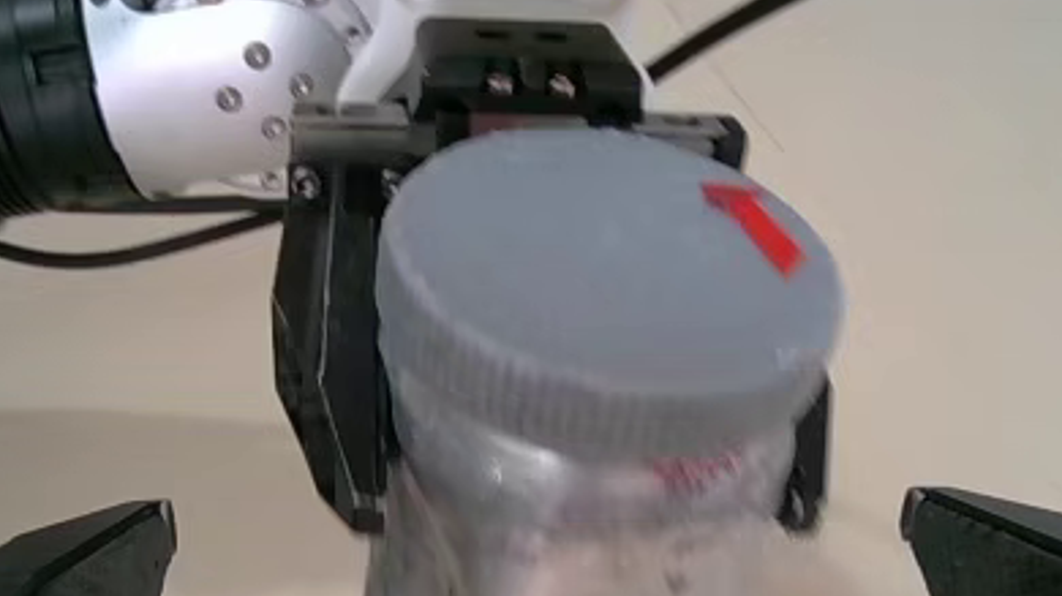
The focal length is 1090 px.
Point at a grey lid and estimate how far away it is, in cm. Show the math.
Pixel: (584, 300)
Opposite edges: (377, 293), (840, 293)
Span in the image = 840 - 377 = 463 px
Actual span ≈ 4.7 cm
Depth = focal length × actual span / span in the image = 1090 × 4.7 / 463 = 11.1 cm
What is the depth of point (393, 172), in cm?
15.9
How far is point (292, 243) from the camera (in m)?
0.16
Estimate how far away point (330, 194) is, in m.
0.16
